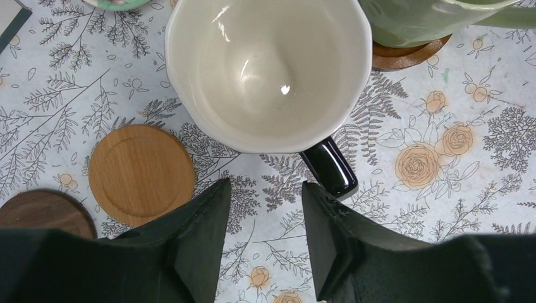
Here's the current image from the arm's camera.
1. does the gripper need to shift left to line up with the light wooden coaster at pixel (x=142, y=173)
Yes or no?
Yes.
2. To grab the dark coaster at pixel (x=41, y=213), do I steer left or right?
left
3. How far ahead along the tool axis is the dark coaster at pixel (x=41, y=213) from the TCP (cm)? Roughly is fine.
3
4. Please report the distance between the fingertips and the black mug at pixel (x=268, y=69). Report lengths in cm. Roughly is fine.
6
5. The light wooden coaster at pixel (x=142, y=173): how far in front of the fingers, along the direction the hand points (cm)? Roughly is fine.
5
